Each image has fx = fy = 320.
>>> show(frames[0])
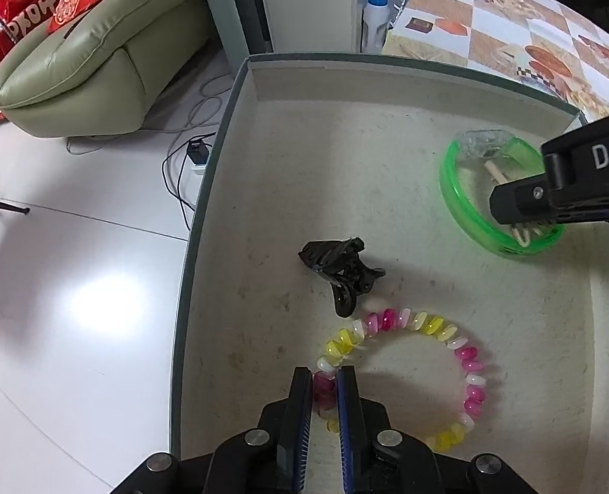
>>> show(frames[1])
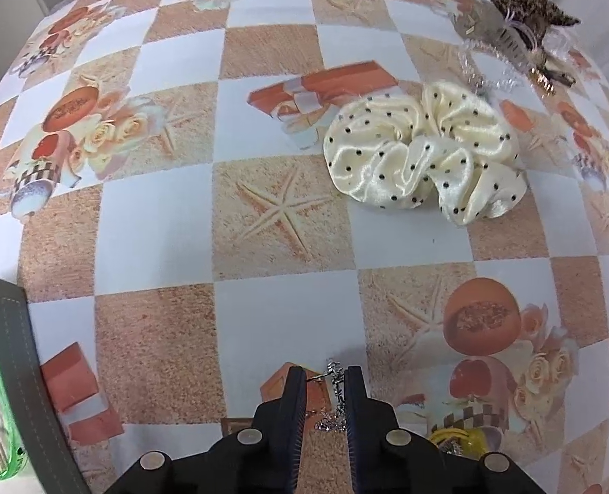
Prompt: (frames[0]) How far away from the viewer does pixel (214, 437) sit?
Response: roughly 11.8cm

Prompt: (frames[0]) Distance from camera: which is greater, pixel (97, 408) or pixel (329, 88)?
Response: pixel (97, 408)

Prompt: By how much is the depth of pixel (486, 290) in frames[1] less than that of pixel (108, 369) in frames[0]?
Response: 56.0cm

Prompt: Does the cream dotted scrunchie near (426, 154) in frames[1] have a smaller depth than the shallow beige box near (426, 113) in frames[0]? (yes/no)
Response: yes

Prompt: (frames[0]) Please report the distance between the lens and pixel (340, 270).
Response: roughly 12.0cm

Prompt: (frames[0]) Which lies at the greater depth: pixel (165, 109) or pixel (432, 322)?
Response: pixel (165, 109)

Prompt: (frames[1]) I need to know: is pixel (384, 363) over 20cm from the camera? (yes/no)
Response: no

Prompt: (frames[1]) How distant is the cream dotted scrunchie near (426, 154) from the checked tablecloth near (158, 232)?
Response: roughly 13.1cm

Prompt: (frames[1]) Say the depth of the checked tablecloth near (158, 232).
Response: roughly 14.8cm

